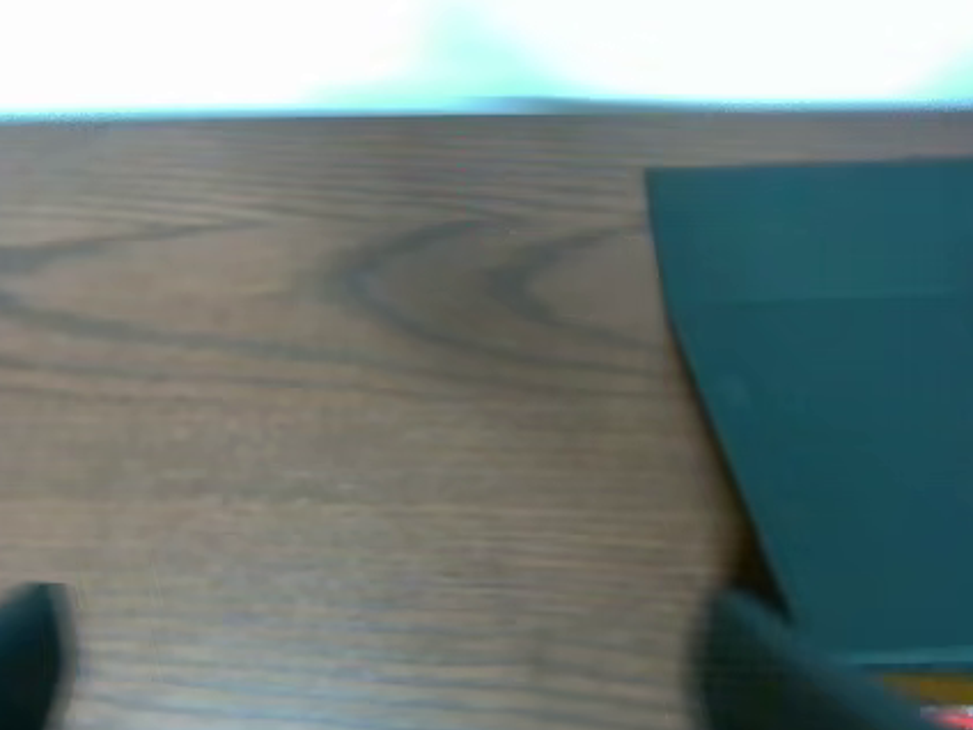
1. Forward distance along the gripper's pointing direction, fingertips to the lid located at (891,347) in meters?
0.251
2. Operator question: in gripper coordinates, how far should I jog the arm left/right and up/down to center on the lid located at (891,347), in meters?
0.246 to the right, 0.077 down
